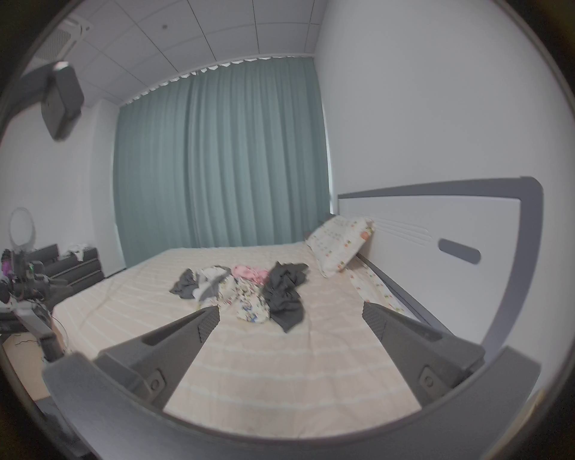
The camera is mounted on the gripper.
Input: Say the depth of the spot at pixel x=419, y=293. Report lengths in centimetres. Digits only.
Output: 45.3
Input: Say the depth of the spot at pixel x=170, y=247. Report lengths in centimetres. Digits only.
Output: 181.0
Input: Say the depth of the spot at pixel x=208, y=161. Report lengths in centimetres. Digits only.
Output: 163.9
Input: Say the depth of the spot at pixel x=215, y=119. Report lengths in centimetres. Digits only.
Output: 154.3
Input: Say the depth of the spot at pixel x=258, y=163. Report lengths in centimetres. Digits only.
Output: 167.8
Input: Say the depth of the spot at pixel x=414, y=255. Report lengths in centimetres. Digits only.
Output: 49.5
